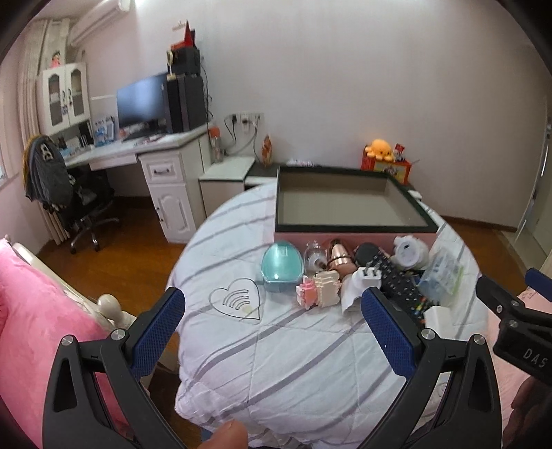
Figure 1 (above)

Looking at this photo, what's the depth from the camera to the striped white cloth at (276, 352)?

~19.7cm

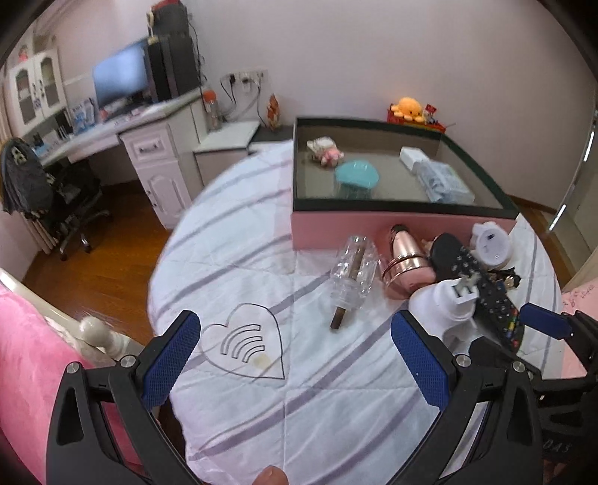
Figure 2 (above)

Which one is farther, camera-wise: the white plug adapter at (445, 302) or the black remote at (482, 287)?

the black remote

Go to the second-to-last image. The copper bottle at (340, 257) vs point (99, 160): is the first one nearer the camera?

yes

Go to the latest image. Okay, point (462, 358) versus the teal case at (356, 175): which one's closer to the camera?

point (462, 358)

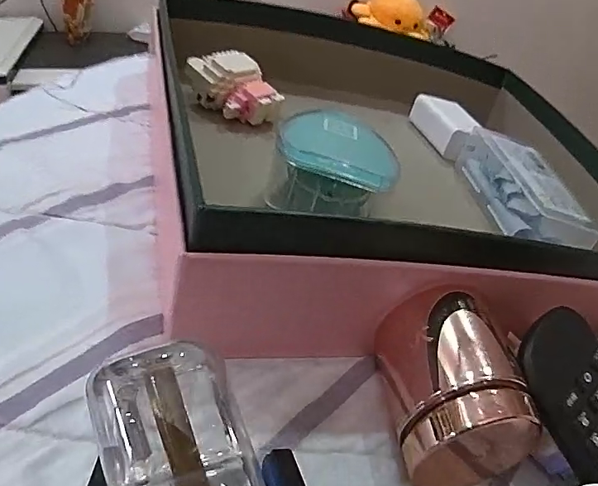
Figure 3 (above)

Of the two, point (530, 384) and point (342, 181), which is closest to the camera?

point (530, 384)

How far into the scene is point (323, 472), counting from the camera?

~14.0cm

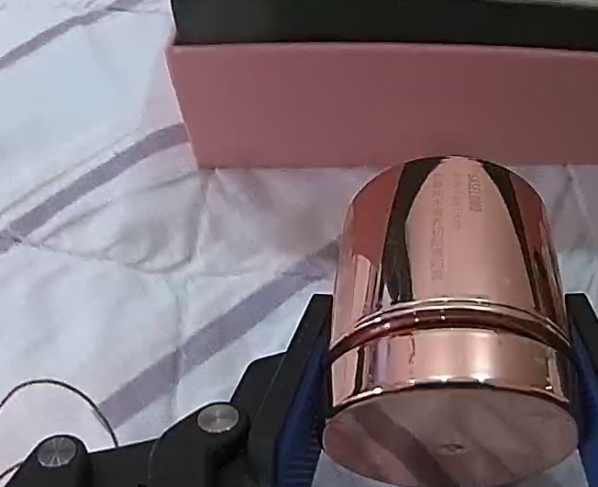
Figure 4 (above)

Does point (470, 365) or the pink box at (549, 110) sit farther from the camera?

the pink box at (549, 110)

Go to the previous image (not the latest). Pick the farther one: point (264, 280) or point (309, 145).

point (309, 145)

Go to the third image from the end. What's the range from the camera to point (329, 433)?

~11.3cm

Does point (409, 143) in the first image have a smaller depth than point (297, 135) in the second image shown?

no

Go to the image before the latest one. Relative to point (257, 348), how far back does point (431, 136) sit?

~17.4cm

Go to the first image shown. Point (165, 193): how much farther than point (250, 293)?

~91.4cm

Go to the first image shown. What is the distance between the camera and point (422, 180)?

~147.3cm

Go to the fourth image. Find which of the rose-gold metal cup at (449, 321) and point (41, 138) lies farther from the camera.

point (41, 138)

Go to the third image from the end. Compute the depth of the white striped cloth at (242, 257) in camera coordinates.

~21.6cm

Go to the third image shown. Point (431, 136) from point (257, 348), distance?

~23.0cm

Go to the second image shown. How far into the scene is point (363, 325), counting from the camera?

~16.7cm

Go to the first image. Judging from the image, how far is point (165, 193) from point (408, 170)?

~162.8cm

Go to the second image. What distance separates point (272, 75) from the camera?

~107.3cm

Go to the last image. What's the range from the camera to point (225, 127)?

~14.5cm

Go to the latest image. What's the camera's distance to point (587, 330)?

~9.3cm

